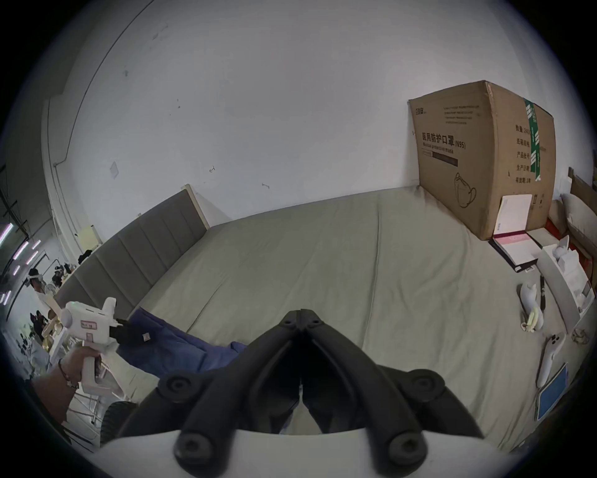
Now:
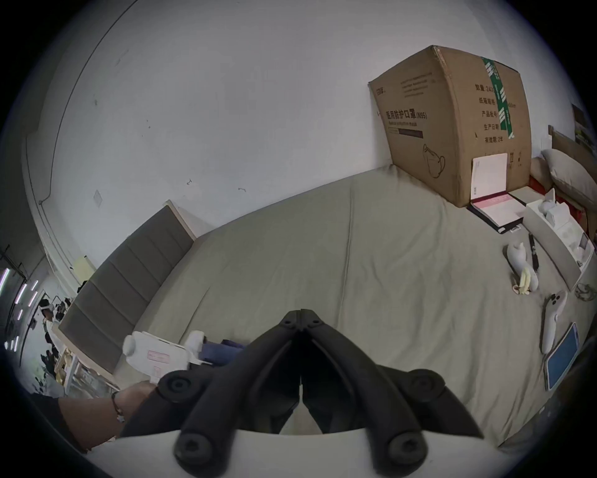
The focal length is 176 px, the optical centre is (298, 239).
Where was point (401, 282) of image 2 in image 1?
[426, 308]
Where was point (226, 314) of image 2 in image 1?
[240, 315]
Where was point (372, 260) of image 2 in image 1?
[399, 282]
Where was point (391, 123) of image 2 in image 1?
[425, 145]
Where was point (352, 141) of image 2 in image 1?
[384, 155]
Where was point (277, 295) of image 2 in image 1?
[299, 303]
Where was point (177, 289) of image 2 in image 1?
[185, 278]
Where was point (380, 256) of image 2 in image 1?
[407, 279]
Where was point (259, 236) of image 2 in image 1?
[280, 237]
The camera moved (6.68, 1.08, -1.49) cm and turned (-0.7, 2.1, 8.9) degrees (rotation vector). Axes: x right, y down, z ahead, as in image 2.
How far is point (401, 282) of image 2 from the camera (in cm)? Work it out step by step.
Same point in image 1: (426, 308)
Lens distortion: too large to triangulate
Depth ≈ 32.4 cm
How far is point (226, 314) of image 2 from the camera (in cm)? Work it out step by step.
Same point in image 1: (240, 315)
Lens distortion: too large to triangulate
Depth ≈ 45.4 cm
